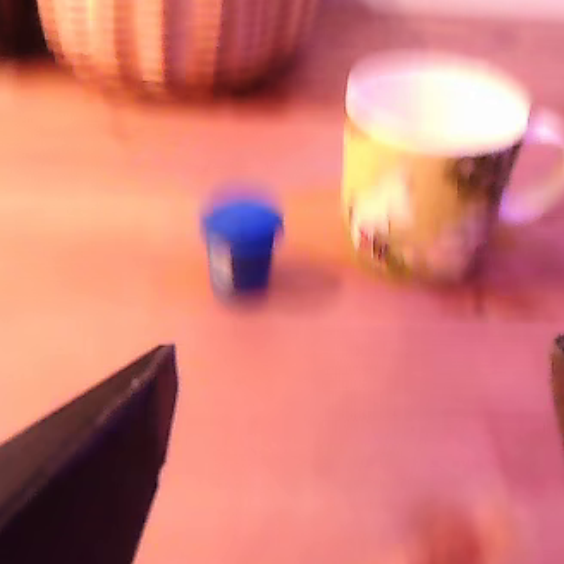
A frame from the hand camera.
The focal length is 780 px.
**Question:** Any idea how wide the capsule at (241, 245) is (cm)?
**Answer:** Maybe 2.9 centimeters.

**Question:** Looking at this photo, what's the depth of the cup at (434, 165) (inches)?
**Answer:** 12.6 inches, roughly.

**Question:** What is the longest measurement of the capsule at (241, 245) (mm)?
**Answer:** About 45 millimeters.

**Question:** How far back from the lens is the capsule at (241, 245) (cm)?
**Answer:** The camera is 31.4 centimeters from the capsule at (241, 245).

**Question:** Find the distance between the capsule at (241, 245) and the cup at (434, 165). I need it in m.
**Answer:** Roughly 0.085 meters.

